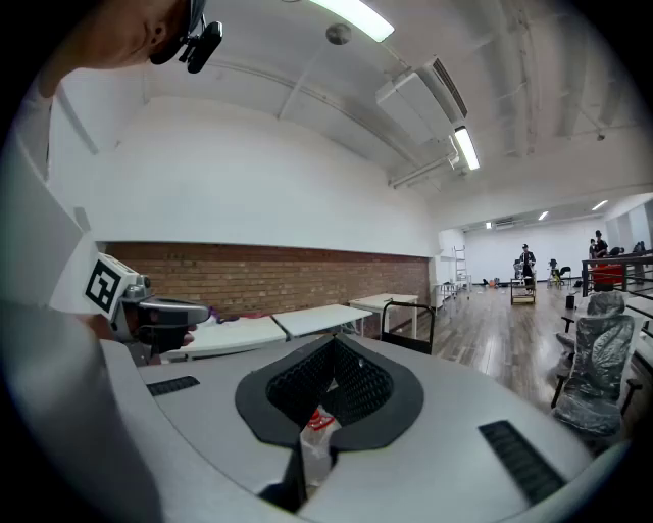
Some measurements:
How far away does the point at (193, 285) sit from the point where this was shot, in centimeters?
Roughly 109.2 cm.

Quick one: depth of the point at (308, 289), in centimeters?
Approximately 174.0 cm.

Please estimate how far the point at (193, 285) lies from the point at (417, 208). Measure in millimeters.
Close to 4272 mm.

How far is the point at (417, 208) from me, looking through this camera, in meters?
Maybe 3.364 m.

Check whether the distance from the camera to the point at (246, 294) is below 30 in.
No.

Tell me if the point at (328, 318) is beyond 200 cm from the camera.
No.

